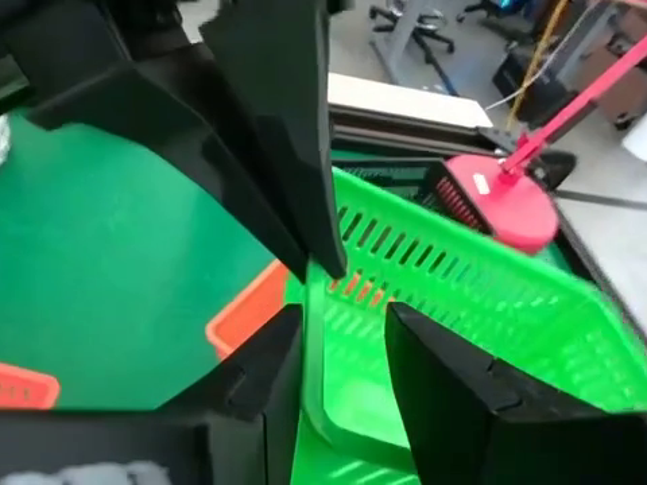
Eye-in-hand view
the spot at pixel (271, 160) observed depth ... 4.1in.
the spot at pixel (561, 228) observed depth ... 20.5in.
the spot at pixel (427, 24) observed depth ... 118.5in.
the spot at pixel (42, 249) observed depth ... 12.6in.
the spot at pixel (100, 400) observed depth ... 10.5in.
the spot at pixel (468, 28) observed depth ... 132.9in.
